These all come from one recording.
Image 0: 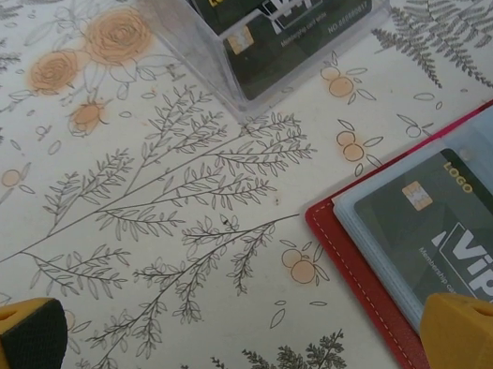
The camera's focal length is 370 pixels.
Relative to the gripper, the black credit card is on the right.
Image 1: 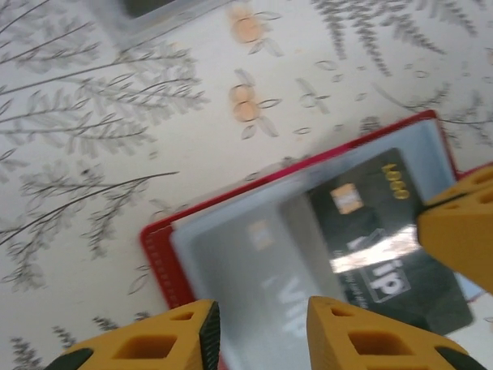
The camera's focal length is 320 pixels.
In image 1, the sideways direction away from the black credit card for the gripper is left.
